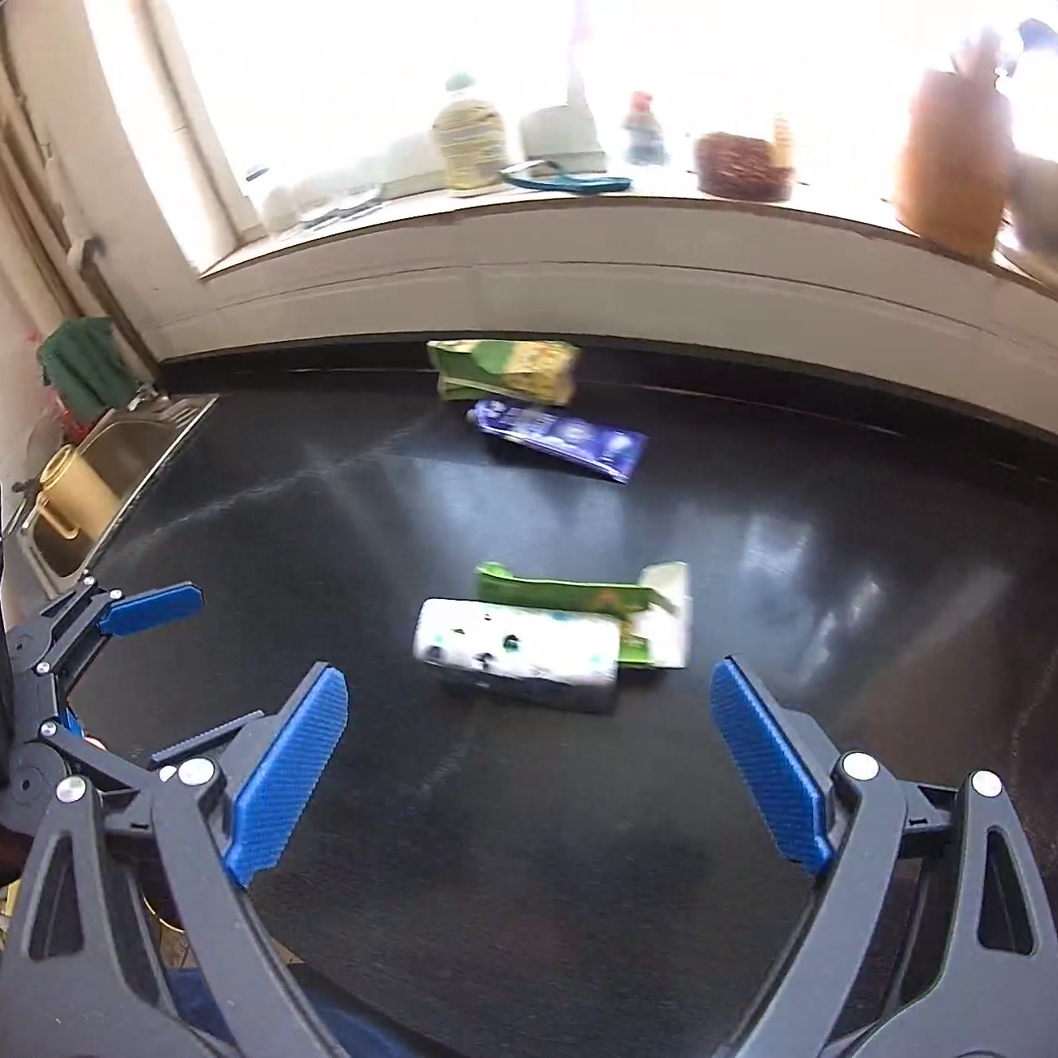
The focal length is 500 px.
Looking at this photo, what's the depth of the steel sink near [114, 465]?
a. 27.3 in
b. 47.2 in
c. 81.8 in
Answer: a
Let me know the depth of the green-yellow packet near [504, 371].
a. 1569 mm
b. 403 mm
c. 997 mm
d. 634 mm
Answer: b
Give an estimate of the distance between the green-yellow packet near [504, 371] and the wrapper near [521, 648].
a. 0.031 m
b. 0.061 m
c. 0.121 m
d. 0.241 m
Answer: d
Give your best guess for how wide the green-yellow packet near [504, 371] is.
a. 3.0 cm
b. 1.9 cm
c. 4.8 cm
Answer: c
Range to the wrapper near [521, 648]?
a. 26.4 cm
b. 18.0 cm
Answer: a
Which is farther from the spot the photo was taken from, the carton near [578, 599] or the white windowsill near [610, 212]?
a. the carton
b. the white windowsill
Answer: b
